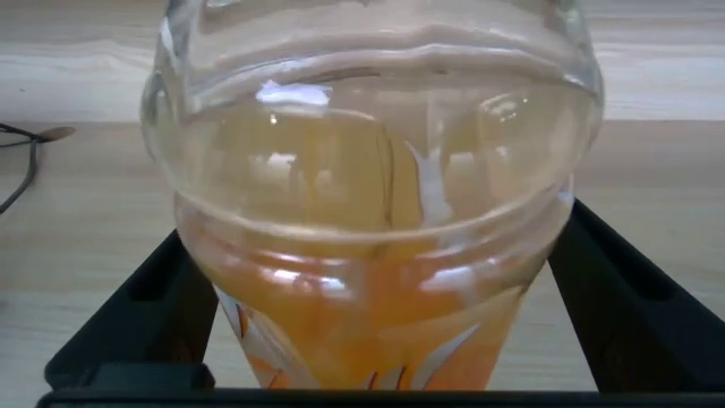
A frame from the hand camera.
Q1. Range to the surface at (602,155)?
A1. 367mm.

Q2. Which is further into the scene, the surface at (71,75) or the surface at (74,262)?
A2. The surface at (71,75).

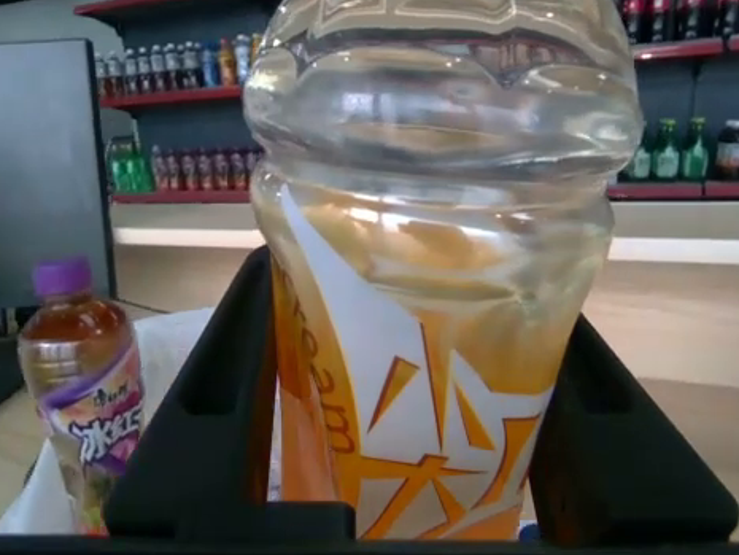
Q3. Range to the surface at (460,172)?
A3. 76mm.

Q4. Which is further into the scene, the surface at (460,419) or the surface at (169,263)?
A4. The surface at (169,263).

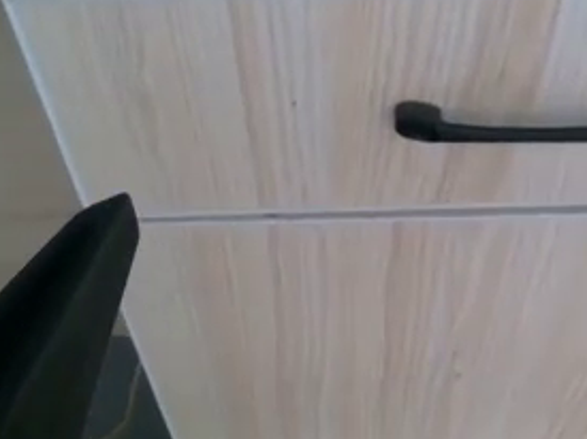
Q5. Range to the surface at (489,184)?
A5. 379mm.

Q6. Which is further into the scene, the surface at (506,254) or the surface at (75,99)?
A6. The surface at (506,254).

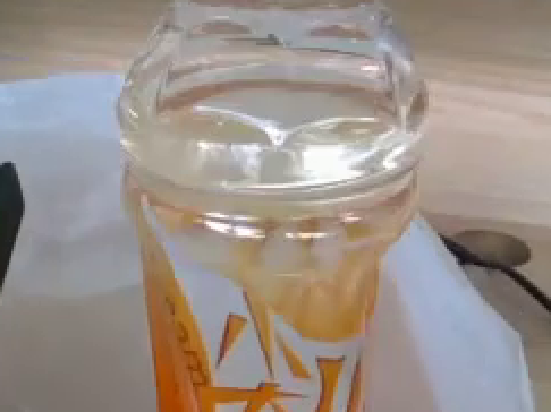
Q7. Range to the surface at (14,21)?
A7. 519mm.

